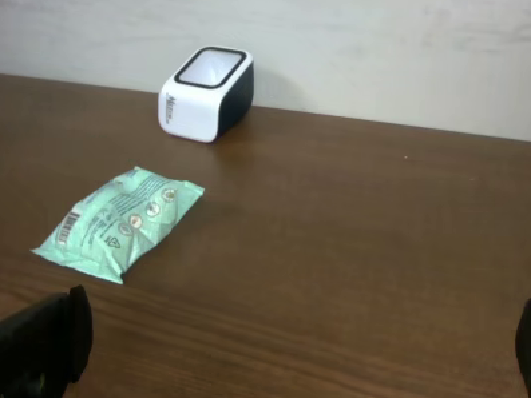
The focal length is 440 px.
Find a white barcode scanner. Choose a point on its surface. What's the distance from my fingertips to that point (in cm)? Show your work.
Where the fingertips would meet: at (292, 321), depth: about 9.5 cm
White barcode scanner: at (206, 92), depth: about 52.7 cm
Ahead = object depth - fingertip depth = 52.7 - 9.5 = 43.2 cm
Right of the fingertips: about -10.5 cm
Down from the fingertips: about -12.0 cm
Distance = sqrt(ahead^2 + right^2 + down^2) = sqrt(43.2^2 + (-10.5)^2 + (-12.0)^2) = 46.0 cm
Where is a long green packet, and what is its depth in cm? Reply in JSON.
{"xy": [119, 222], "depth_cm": 33.6}
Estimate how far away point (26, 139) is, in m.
0.539
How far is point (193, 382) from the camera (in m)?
0.266
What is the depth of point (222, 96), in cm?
52.3
